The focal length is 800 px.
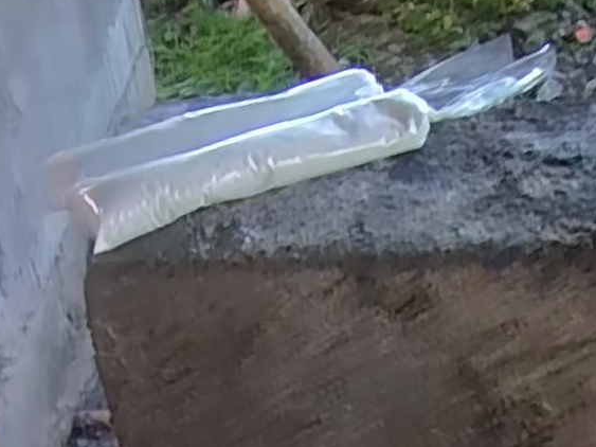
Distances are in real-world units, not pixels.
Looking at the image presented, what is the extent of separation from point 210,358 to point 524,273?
121mm

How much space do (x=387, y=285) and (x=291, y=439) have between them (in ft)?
0.30

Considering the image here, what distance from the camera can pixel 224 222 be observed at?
294mm

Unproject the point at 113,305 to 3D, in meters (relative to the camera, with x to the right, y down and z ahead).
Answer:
(-0.068, 0.030, 0.292)

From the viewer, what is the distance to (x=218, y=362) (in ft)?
1.00

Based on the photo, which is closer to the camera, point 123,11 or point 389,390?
point 389,390

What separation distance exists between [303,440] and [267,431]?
1.6cm

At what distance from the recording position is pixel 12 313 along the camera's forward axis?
57.53 inches

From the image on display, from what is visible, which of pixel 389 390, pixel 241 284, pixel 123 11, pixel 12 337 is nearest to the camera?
pixel 241 284

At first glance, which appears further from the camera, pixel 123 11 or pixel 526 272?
pixel 123 11

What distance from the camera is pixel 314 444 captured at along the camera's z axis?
0.34 metres

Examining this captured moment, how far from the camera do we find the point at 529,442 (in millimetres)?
344

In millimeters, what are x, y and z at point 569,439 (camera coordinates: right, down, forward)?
(117, 93, 344)

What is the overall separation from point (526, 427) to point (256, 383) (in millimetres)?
119

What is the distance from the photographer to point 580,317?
301 millimetres

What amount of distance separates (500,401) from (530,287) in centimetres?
6.1

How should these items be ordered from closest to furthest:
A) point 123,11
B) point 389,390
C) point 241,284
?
point 241,284, point 389,390, point 123,11

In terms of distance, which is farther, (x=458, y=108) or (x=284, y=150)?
(x=458, y=108)

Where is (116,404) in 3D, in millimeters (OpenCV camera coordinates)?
(-74, 74, 325)

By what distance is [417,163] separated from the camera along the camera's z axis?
0.32m

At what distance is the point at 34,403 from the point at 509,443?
4.499ft

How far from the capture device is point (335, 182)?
0.31 meters

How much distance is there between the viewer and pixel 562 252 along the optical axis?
28.5cm
